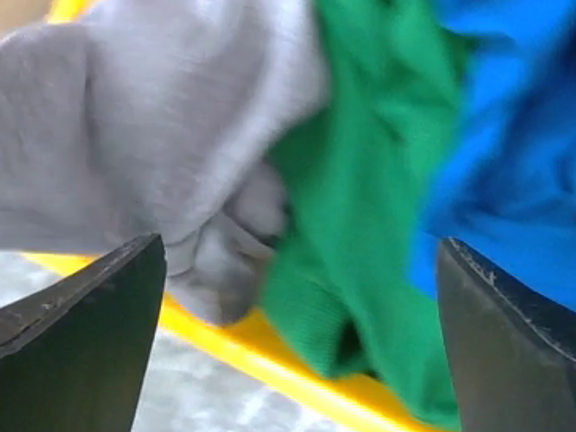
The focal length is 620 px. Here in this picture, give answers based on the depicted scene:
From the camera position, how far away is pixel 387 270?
25.0cm

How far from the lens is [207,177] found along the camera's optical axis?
9.37 inches

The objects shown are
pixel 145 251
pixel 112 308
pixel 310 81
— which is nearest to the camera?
pixel 112 308

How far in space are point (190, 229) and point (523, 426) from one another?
0.567 feet

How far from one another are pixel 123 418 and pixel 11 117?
0.11 m

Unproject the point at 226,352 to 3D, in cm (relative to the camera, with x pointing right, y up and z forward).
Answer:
(-2.8, -6.1, 28.7)

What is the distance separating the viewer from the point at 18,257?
0.45 m

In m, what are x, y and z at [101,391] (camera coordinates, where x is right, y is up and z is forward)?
(-0.032, -0.030, 0.111)

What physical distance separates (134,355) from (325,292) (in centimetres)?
14.2

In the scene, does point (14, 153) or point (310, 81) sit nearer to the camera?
point (14, 153)

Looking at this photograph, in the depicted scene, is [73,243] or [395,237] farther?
[395,237]

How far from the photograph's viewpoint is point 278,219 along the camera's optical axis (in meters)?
0.28

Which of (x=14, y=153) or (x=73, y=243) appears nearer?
(x=14, y=153)

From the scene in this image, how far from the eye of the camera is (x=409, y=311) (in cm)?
24.7

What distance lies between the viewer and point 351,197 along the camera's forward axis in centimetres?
25.2

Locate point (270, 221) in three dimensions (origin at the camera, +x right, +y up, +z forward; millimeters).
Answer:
(-7, -2, 276)

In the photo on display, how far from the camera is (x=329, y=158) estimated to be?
25.8cm

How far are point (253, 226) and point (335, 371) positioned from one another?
0.233 ft

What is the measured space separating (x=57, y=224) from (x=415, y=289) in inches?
5.29

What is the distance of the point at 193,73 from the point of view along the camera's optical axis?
22.8 centimetres

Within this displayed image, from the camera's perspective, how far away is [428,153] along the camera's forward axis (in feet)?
0.78

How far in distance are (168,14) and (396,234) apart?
124 millimetres

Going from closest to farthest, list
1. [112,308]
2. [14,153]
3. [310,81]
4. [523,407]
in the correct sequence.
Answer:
1. [523,407]
2. [112,308]
3. [14,153]
4. [310,81]
